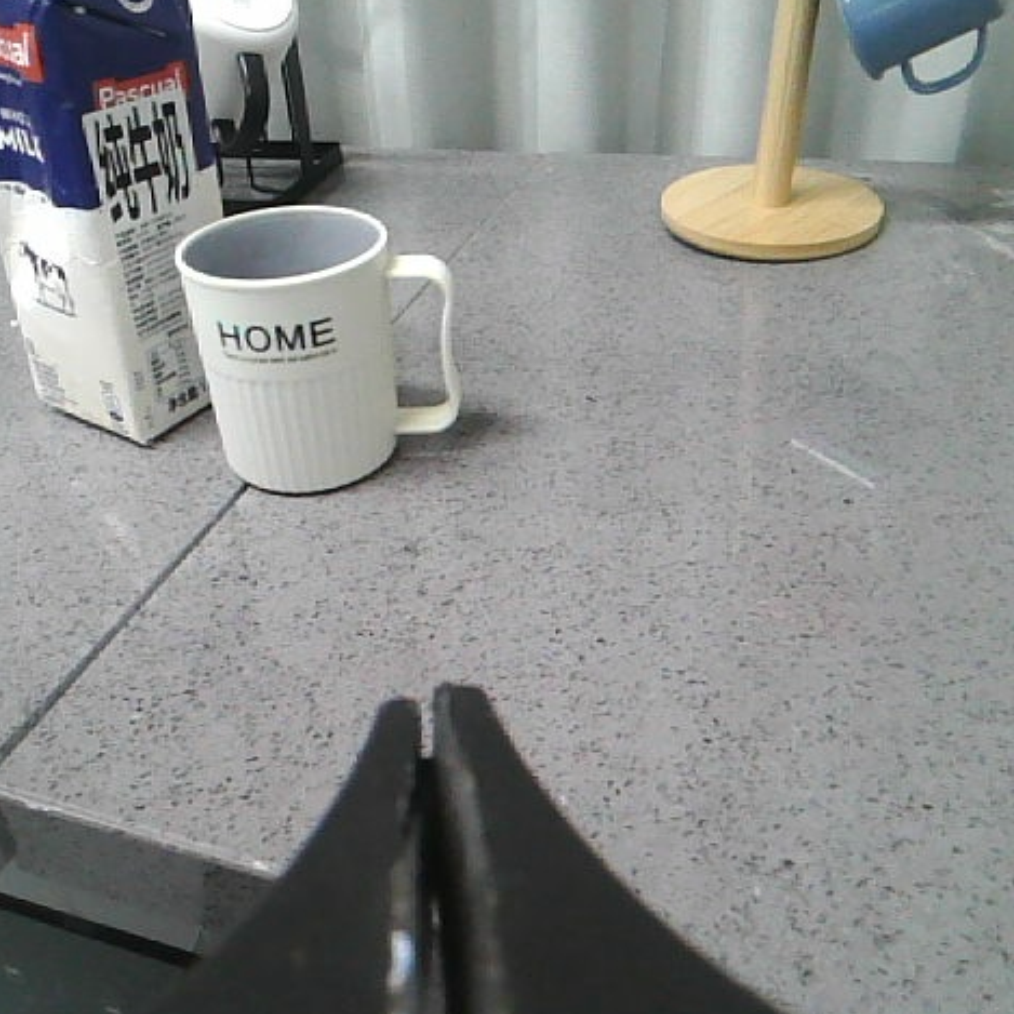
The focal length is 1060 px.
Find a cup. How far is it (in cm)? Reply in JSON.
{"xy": [286, 284], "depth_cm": 37.2}
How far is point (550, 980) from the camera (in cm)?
6.5
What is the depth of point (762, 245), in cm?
58.5
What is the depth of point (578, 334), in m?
0.540
